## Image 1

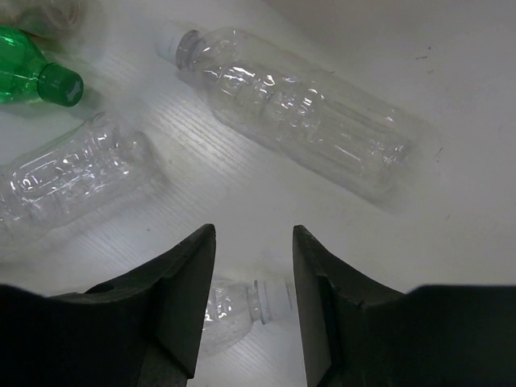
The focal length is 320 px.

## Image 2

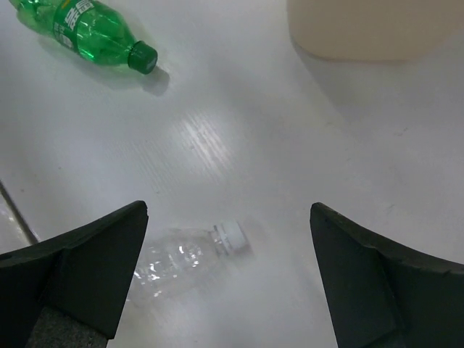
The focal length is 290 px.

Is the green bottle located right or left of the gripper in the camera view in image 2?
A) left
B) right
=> A)
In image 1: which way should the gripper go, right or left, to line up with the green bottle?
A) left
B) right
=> A)
